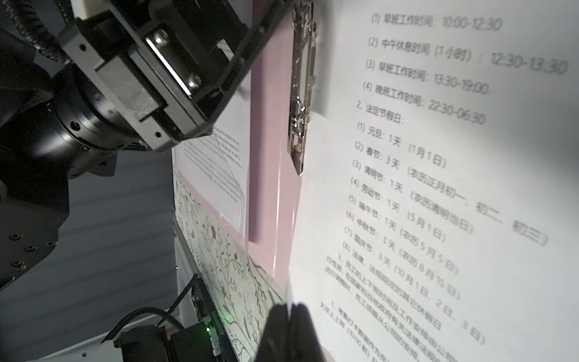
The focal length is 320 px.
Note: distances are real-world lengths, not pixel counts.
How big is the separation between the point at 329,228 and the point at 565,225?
4.69 inches

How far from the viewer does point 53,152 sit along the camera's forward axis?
0.637 feet

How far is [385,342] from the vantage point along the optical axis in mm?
185

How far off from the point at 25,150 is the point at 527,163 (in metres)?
0.256

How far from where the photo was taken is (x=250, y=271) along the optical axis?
0.359 metres

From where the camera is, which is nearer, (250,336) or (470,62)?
(470,62)

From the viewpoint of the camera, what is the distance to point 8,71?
0.520 ft

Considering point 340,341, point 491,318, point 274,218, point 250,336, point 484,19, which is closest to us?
point 484,19

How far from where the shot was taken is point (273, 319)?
0.091m

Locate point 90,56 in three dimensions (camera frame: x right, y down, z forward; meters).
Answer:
(-0.084, -0.050, 0.131)

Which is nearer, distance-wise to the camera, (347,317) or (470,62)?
(470,62)

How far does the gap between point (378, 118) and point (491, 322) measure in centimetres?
8.7

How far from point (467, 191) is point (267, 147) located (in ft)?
0.539

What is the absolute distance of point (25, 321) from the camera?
68.1 cm

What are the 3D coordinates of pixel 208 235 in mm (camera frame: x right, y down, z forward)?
(-122, 73, 494)

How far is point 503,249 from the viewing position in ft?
0.382

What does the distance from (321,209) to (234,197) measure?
0.567 feet

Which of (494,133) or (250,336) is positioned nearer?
(494,133)

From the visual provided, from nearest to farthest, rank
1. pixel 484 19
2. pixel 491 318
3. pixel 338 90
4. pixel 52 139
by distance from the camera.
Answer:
pixel 484 19, pixel 491 318, pixel 338 90, pixel 52 139

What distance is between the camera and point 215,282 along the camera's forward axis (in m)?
0.501

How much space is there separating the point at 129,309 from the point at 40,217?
2.248ft

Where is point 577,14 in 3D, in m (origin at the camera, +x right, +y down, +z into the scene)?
(0.079, -0.043, 0.083)

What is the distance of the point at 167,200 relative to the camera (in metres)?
0.730
